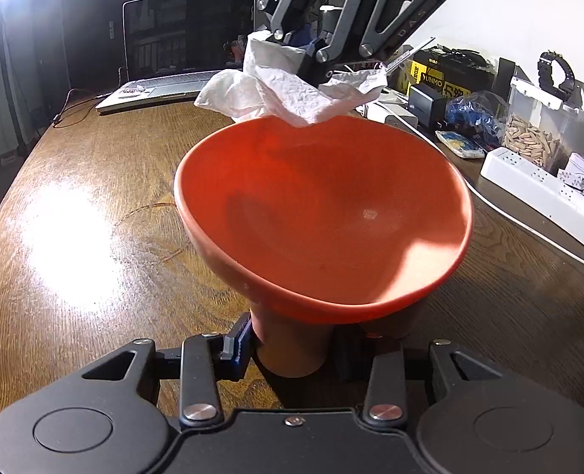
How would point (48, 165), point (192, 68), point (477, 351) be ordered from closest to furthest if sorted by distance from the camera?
point (477, 351) → point (48, 165) → point (192, 68)

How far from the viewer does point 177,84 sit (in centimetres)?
57.2

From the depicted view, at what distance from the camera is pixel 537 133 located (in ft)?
1.09

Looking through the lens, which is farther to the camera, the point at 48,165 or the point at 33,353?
the point at 48,165

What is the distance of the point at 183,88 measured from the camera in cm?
54.0

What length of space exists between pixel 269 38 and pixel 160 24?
2.232 ft

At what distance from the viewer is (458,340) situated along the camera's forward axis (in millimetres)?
165

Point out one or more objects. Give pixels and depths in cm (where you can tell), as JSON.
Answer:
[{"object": "white power strip", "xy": [548, 186], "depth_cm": 26.7}, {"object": "orange bowl", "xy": [324, 216]}, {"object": "open laptop", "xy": [184, 46], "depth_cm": 63.6}, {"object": "wooden table", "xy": [74, 220], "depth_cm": 24.4}, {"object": "crumpled white paper towel", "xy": [286, 91], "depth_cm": 13.2}]

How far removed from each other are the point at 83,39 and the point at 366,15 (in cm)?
470.1

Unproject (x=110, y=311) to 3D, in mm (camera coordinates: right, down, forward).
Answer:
(-115, 47, 172)

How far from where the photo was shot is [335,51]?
0.12 metres

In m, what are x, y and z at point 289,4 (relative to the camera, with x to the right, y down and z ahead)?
(-0.001, -0.110, 0.120)

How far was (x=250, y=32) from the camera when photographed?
64.9cm

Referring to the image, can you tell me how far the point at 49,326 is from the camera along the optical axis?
157 millimetres

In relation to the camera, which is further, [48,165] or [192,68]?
[192,68]

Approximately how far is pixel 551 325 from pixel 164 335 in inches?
10.41

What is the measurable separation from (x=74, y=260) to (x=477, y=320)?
0.970ft

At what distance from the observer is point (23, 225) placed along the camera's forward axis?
237 mm
